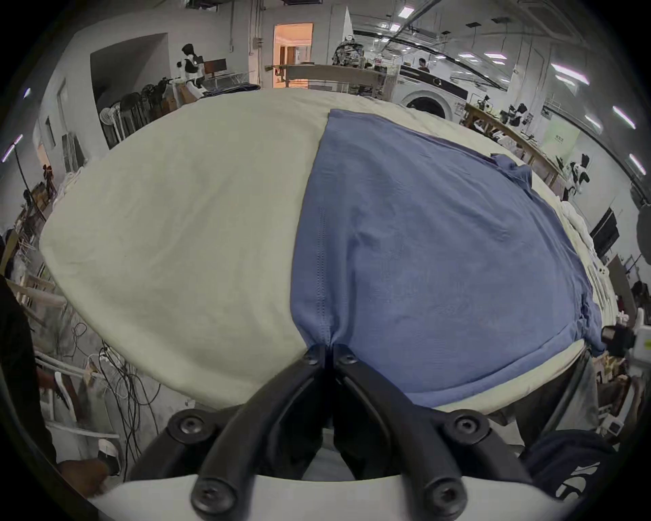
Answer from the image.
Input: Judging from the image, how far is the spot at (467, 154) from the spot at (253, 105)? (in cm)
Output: 55.2cm
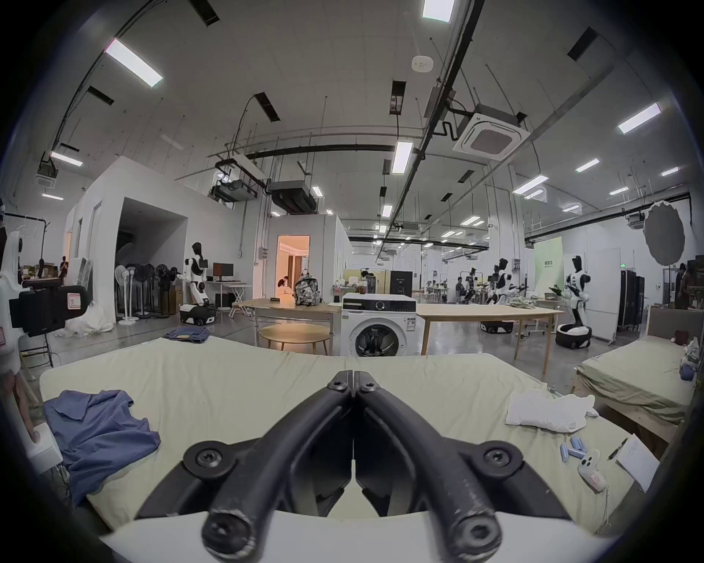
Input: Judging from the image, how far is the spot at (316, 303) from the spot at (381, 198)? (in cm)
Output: 816.9cm
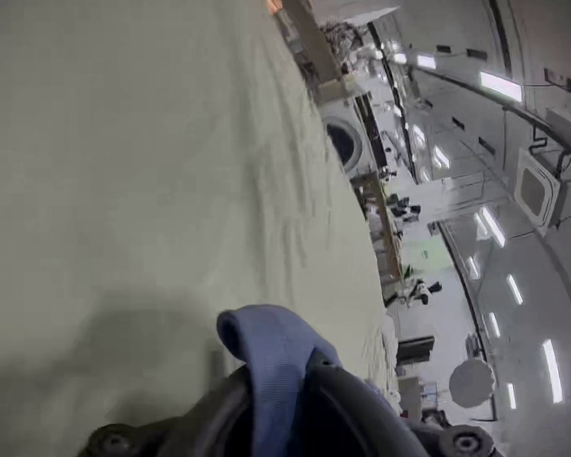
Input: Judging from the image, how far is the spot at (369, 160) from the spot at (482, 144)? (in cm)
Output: 832.6cm
